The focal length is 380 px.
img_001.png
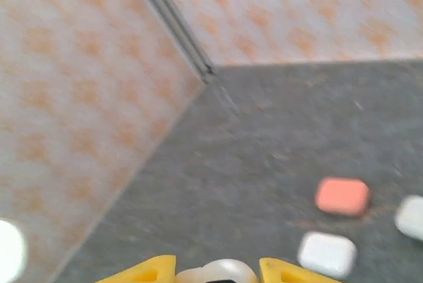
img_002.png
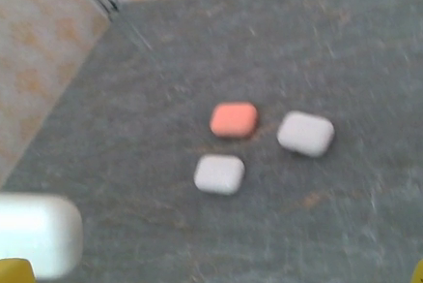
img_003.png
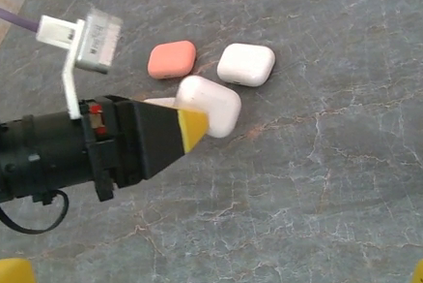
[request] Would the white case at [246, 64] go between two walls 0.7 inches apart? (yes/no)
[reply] No.
